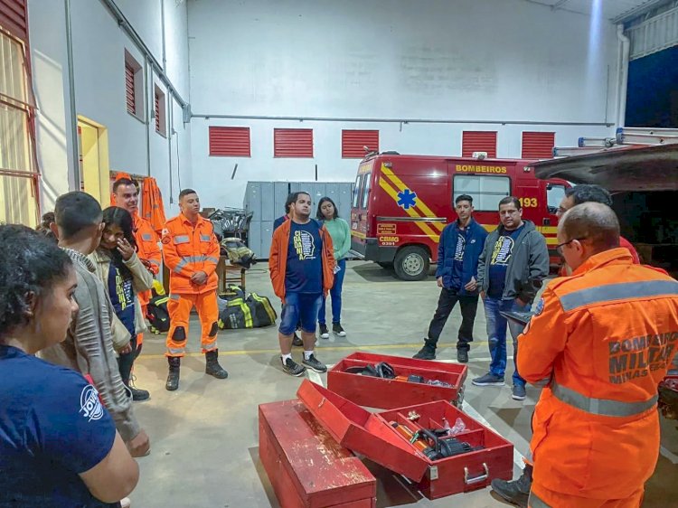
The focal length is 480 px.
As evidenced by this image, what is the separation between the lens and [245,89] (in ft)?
40.9

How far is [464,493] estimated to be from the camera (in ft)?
8.52

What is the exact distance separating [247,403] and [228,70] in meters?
10.7

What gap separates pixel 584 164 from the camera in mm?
3051

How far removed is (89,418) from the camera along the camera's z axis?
92cm

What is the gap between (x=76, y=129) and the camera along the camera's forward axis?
14.3ft

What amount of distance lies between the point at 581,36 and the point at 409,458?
14.5m

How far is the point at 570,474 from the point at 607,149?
78.4 inches

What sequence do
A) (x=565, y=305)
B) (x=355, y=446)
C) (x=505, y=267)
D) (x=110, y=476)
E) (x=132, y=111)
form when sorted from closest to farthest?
(x=110, y=476) < (x=565, y=305) < (x=355, y=446) < (x=505, y=267) < (x=132, y=111)

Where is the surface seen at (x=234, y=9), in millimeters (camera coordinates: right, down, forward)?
(-2663, -6238, 12258)

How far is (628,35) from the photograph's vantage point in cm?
1332

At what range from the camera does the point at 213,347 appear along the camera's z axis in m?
4.28

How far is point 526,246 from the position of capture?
12.5ft

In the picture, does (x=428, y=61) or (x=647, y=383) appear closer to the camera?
(x=647, y=383)

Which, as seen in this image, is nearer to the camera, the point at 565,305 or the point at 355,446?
the point at 565,305

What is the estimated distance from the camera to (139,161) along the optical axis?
7297 mm

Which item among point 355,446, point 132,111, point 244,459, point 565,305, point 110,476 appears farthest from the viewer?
point 132,111

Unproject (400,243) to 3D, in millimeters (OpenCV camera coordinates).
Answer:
(1176, -197, 9125)

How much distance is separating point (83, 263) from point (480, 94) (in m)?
13.1

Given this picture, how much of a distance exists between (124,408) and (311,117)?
1167 cm

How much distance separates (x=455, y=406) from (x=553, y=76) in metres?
12.8

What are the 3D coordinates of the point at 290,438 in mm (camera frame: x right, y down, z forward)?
(-256, 978, 2543)

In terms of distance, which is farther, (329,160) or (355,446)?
(329,160)
